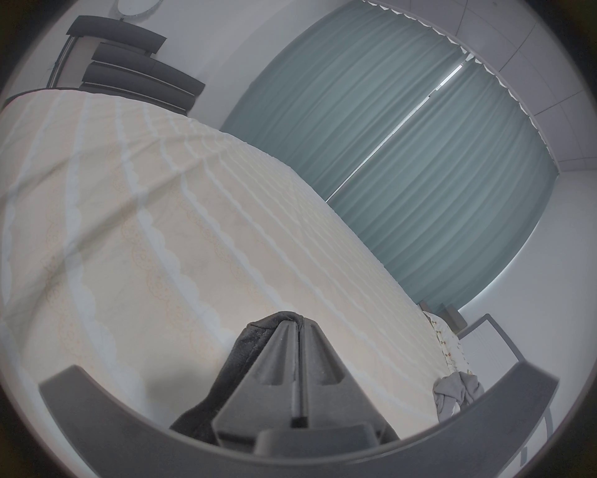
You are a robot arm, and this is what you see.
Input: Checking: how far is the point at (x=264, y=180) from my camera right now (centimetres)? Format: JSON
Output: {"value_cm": 46.8}
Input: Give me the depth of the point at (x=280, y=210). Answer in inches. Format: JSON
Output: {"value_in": 14.9}
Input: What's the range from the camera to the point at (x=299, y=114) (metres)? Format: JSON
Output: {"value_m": 1.318}
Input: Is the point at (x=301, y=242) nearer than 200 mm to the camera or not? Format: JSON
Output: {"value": false}
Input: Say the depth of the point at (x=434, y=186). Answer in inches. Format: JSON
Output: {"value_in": 40.8}
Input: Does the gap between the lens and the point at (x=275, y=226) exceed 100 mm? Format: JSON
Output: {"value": true}
